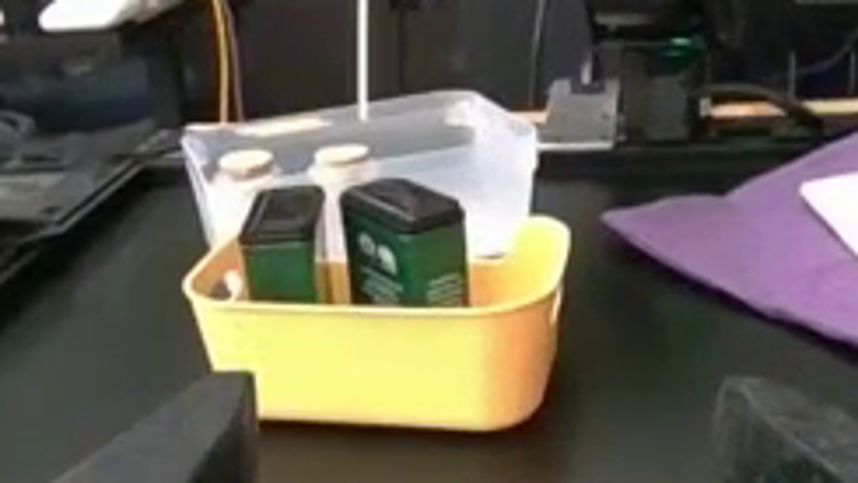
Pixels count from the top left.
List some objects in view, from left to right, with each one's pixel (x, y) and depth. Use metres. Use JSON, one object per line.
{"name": "white bottle", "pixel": [243, 176], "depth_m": 0.606}
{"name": "dark green box", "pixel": [278, 236], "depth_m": 0.466}
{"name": "white bottle", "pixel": [334, 169], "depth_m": 0.616}
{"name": "dark green box", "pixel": [404, 239], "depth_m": 0.454}
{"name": "clear plastic container", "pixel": [460, 145], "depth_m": 0.677}
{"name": "yellow plastic basket", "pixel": [485, 365], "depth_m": 0.439}

